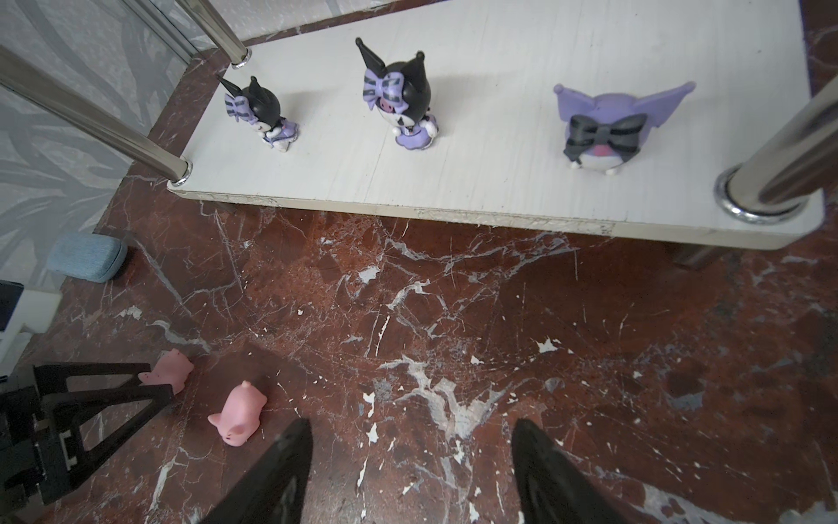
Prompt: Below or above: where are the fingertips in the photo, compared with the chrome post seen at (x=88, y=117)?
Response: below

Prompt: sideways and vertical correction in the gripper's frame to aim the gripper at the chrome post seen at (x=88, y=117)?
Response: left by 27.3 cm, up by 7.9 cm

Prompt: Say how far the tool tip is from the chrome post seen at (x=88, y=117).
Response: 36.2 cm

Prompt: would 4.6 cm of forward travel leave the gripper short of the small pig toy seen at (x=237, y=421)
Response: yes

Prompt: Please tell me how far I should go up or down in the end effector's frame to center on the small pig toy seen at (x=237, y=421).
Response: down by 13.3 cm

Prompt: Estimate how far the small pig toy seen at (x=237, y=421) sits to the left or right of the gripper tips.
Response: left by 14.0 cm

